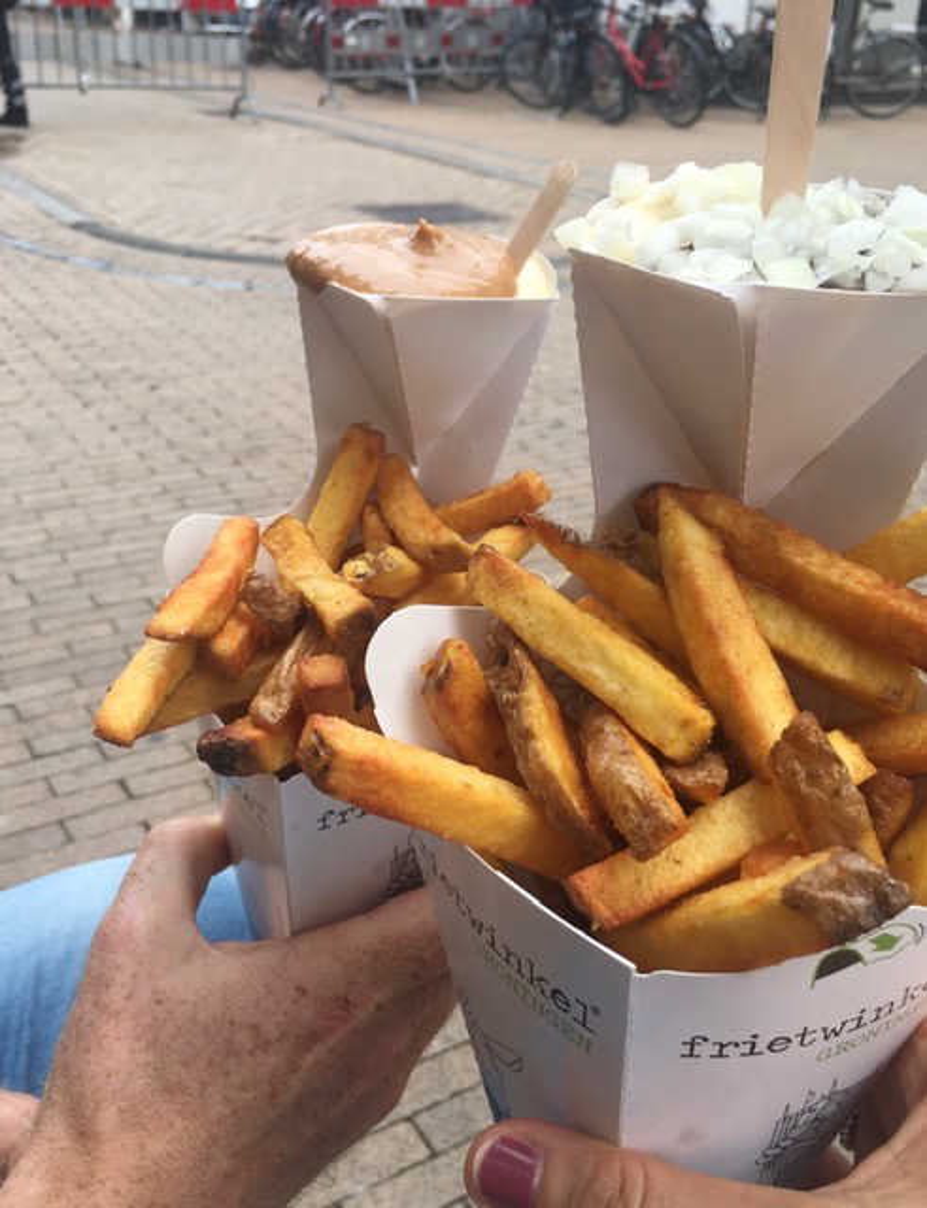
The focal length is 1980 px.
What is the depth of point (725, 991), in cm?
46.5
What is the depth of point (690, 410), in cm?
55.6
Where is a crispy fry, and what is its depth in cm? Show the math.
Position in the image: (691, 852)
Opposite edges: (582, 912), (865, 757)
Apparent span = √((865 − 582)² + (912 − 757)²) = 323 px
True span ≈ 7.7 cm
Distance = focal length × true span / apparent span = 1980 × 7.7 / 323 = 47.2 cm
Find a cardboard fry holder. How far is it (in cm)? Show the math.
Position in the image: (454, 455)
Opposite edges: (278, 931), (437, 302)
Apparent span = √((437 − 278)² + (931 − 302)²) = 649 px
True span ≈ 20.2 cm
Distance = focal length × true span / apparent span = 1980 × 20.2 / 649 = 61.6 cm
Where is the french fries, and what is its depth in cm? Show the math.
Position in the image: (303, 606)
Opposite edges: (114, 742), (533, 470)
Apparent span = √((533 − 114)² + (742 − 470)²) = 500 px
True span ≈ 14.4 cm
Distance = focal length × true span / apparent span = 1980 × 14.4 / 500 = 57.0 cm
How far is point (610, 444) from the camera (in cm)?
57.2
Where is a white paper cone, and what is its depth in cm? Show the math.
Position in the image: (423, 374)
Opposite edges: (306, 359), (523, 389)
Apparent span = √((523 − 306)² + (389 − 359)²) = 219 px
True span ≈ 7.0 cm
Distance = focal length × true span / apparent span = 1980 × 7.0 / 219 = 63.3 cm
